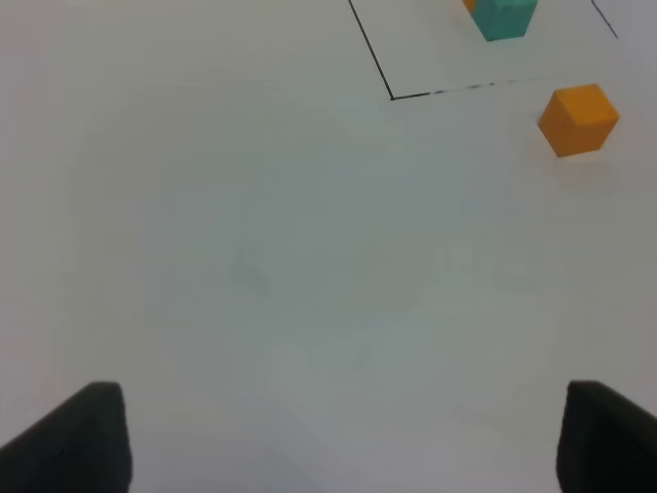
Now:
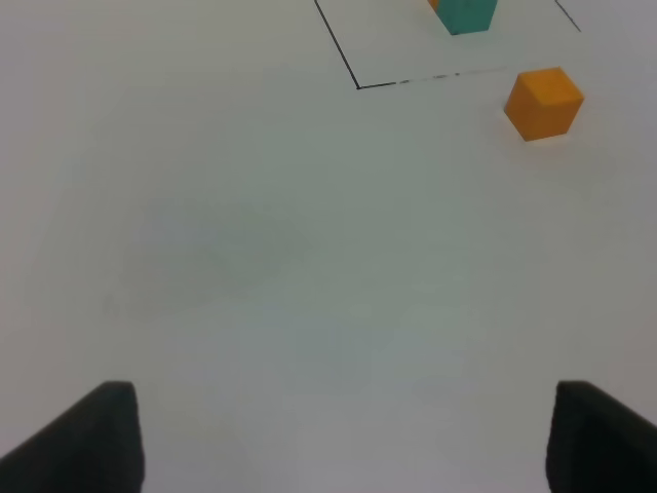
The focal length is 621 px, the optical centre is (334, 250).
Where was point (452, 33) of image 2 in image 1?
[487, 39]
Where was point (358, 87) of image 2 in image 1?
[392, 98]
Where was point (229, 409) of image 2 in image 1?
[265, 433]
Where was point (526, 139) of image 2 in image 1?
[559, 154]
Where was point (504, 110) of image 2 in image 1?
[538, 124]
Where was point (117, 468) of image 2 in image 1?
on the gripper
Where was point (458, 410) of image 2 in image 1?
[484, 441]
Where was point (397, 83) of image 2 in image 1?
[432, 93]
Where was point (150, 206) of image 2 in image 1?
[187, 223]
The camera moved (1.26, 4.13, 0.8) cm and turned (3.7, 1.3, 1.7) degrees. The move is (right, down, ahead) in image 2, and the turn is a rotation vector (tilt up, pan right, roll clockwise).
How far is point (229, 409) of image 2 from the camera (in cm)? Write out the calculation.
Match in image 1: (265, 433)
Lens distortion: small
Corrected for the turn = (265, 433) rotated by (-3.7, -1.3, -1.7) degrees = (255, 480)
Shift in y = 480 - 409 = 71 px
Pixels from centre = 480 - 250 = 230 px
Depth = (focal length * move down - pixels from centre * move ahead) / shift = (621 * 4.13 - 230 * 0.8) / 71 = (2564.73 - 184) / 71 = 2380.73 / 71 = 33.5 cm
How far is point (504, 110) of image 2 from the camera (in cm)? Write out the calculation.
Match in image 1: (538, 124)
Lens distortion: small
Corrected for the turn = (538, 124) rotated by (-3.7, -1.3, -1.7) degrees = (517, 160)
Shift in y = 160 - 110 = 50 px
Pixels from centre = 160 - 250 = -90 px
Depth = (focal length * move down - pixels from centre * move ahead) / shift = (621 * 4.13 - (-90) * 0.8) / 50 = (2564.73 - (-72)) / 50 = 2636.73 / 50 = 52.7 cm
